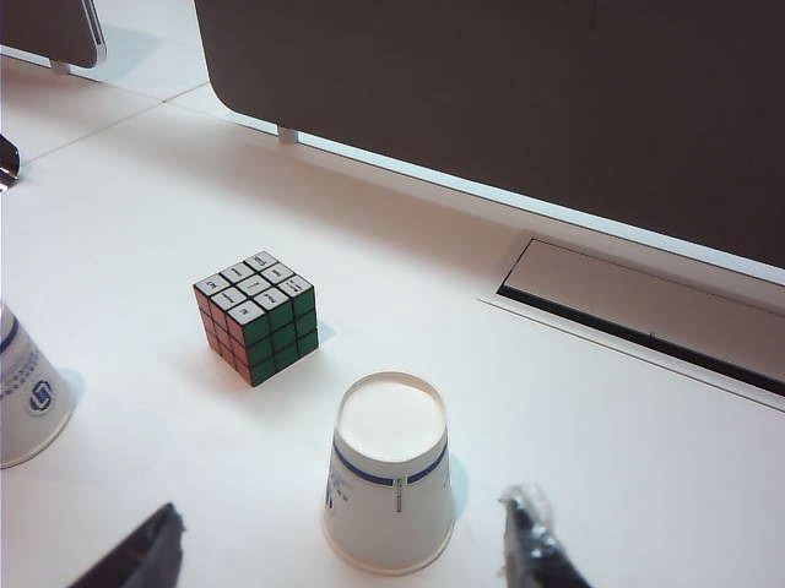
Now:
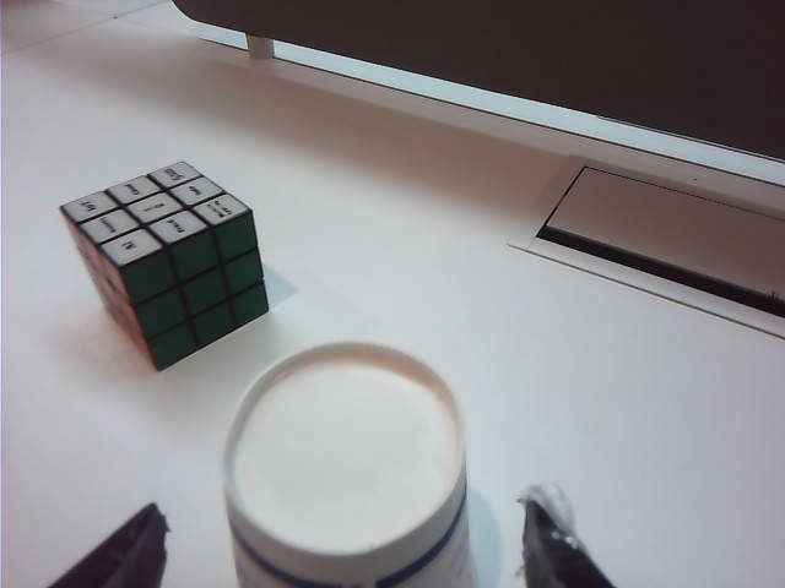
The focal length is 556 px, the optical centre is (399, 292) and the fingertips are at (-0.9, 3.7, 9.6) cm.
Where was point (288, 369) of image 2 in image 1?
[358, 386]
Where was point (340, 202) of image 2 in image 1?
[359, 267]
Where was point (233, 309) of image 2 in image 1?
[298, 347]
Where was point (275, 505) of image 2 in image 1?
[362, 442]
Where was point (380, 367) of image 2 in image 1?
[407, 385]
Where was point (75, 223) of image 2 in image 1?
[206, 296]
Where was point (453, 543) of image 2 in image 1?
[441, 466]
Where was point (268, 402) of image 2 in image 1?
[350, 402]
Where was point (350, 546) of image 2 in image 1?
[397, 458]
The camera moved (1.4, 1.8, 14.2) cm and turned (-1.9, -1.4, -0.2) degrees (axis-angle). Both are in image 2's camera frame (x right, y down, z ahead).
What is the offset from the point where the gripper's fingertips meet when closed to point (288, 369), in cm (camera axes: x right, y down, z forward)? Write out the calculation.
Same point in image 1: (358, 386)
Lens distortion: small
With the camera's turn undone = (358, 386) rotated by (1.9, 1.4, 0.2) degrees = (372, 367)
Shift in x = 372 - 288 = 84 px
Pixels from centre = 372 - 399 = -27 px
Depth = (focal length * move right - pixels from centre * move ahead) / shift = (556 * 1.4 - (-27) * 14.2) / 84 = (778.4 - (-383.4)) / 84 = 1161.8 / 84 = 13.8 cm
Right of the camera = (x - centre x) * depth / focal length = (288 - 399) * 13.8 / 556 = -2.8 cm
Down from the camera = (y - centre y) * depth / focal length = (369 - 292) * 13.8 / 556 = 1.9 cm
Offset = (right, down, depth) - fingertips = (-2.8, 1.9, 13.8) - (-0.9, 3.7, 9.6) = (-1.9, -1.8, 4.2) cm
Between the fingers? no
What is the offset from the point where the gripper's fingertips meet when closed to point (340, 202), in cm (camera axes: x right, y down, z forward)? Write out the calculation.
Same point in image 1: (359, 267)
Lens distortion: small
With the camera's turn undone = (359, 267) rotated by (1.9, 1.4, 0.2) degrees = (373, 248)
Shift in y = 248 - 202 = 46 px
Pixels from centre = 248 - 292 = -44 px
Depth = (focal length * move down - pixels from centre * move ahead) / shift = (556 * 1.8 - (-44) * 14.2) / 46 = (1000.8 - (-624.8)) / 46 = 1625.6 / 46 = 35.3 cm
Right of the camera = (x - centre x) * depth / focal length = (340 - 399) * 35.3 / 556 = -3.7 cm
Down from the camera = (y - centre y) * depth / focal length = (202 - 292) * 35.3 / 556 = -5.7 cm
Offset = (right, down, depth) - fingertips = (-3.7, -5.7, 35.3) - (-0.9, 3.7, 9.6) = (-2.8, -9.4, 25.7) cm
Between the fingers? no
